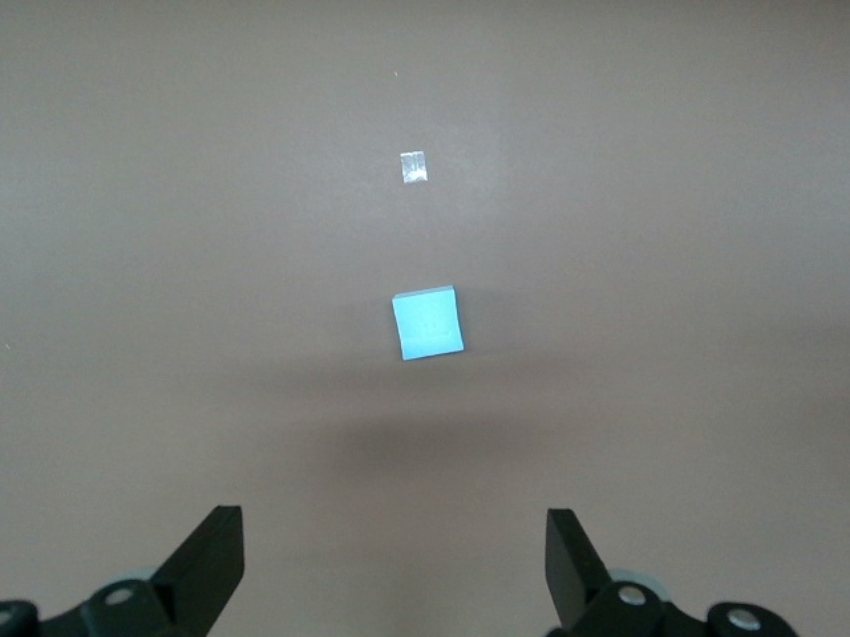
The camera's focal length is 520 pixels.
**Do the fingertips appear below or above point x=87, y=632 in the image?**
Above

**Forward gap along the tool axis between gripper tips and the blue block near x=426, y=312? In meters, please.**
0.334

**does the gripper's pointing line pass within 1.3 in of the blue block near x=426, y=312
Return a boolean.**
False

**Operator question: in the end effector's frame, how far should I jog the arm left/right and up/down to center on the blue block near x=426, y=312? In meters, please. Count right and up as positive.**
[0.008, 0.044]

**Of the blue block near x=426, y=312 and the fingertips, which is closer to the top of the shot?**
The blue block near x=426, y=312

